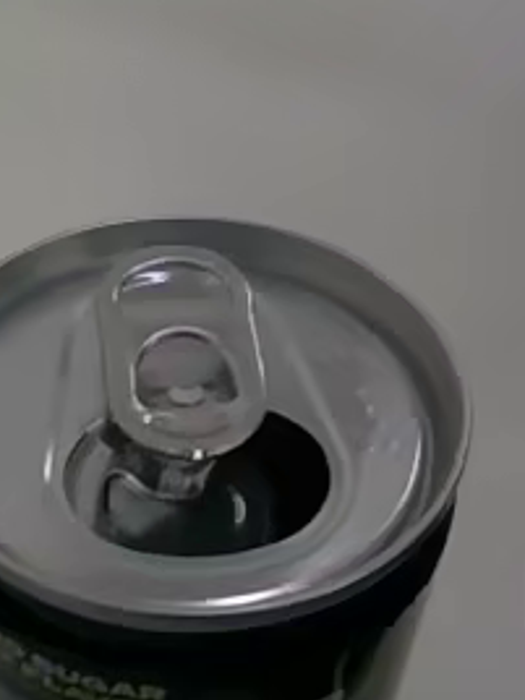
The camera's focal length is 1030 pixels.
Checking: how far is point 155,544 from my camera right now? 9.0 cm.
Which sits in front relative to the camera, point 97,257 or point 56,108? Point 97,257.
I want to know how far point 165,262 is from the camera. 10.8 cm.
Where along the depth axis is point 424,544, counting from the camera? 9.3 cm.
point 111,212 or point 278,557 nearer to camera Point 278,557.
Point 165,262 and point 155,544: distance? 3.2 cm.
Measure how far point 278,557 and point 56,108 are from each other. 27.8 cm.
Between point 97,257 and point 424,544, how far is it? 4.6 cm.
